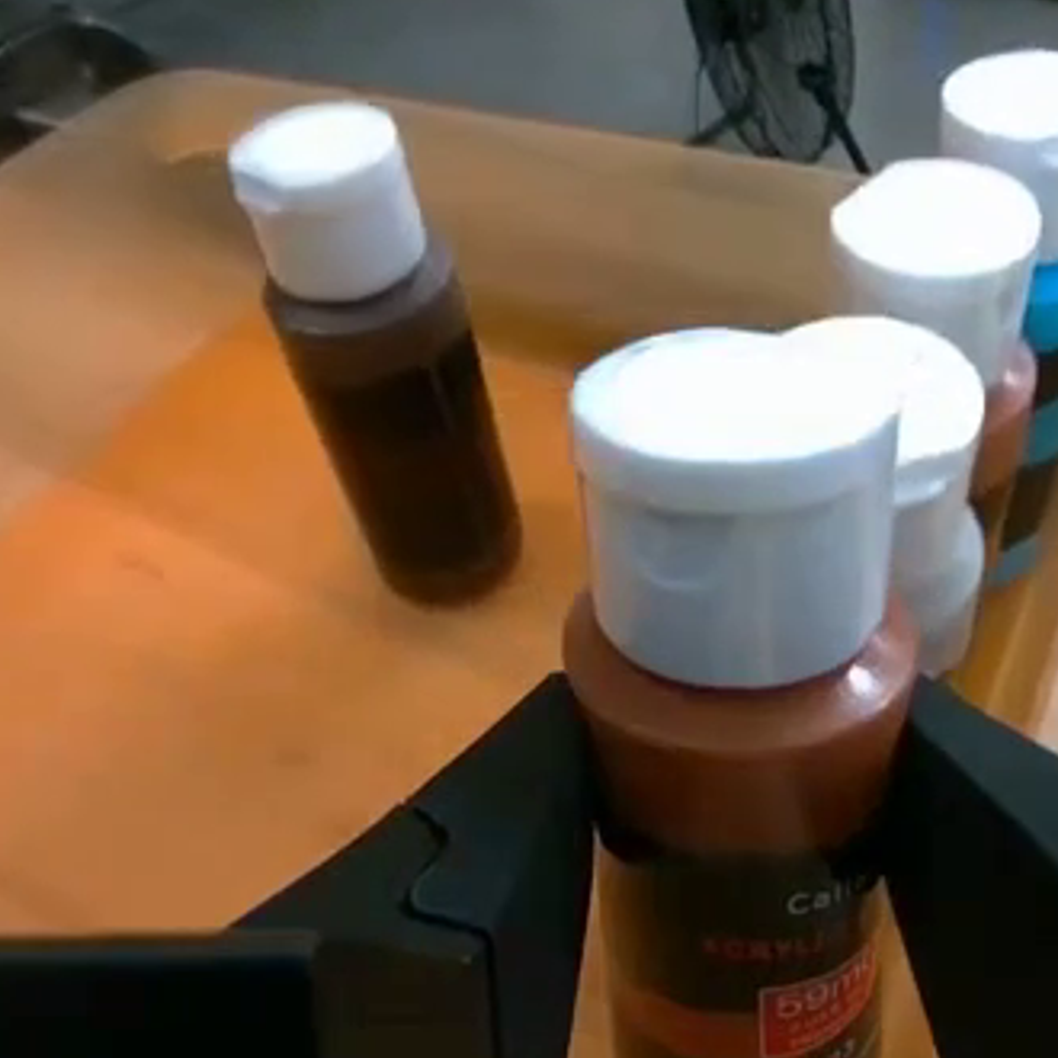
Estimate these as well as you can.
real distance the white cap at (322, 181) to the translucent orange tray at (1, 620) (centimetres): 14.9
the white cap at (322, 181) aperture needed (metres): 0.026
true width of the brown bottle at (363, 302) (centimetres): 3.1
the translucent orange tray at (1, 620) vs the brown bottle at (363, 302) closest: brown bottle
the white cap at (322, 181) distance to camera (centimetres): 16.0
